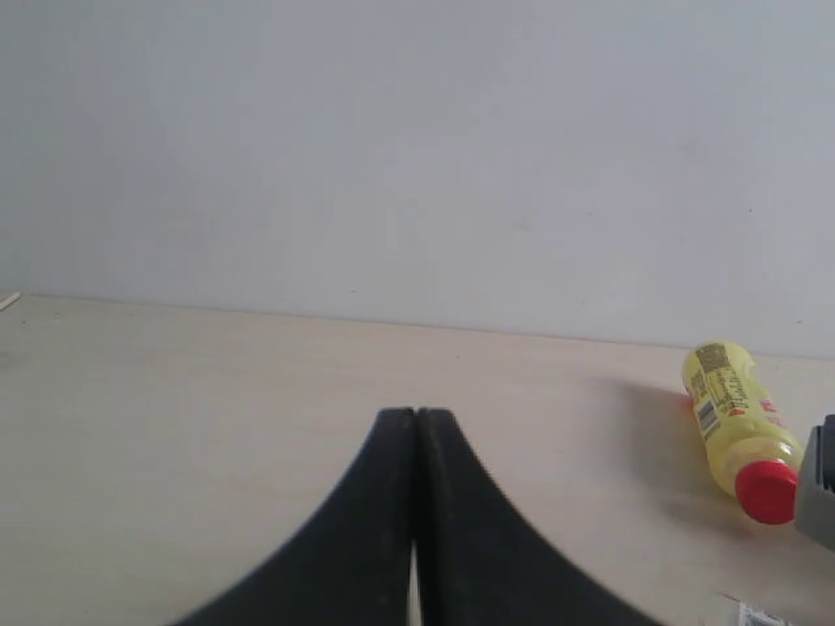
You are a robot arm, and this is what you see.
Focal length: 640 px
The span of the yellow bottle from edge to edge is 6 centimetres.
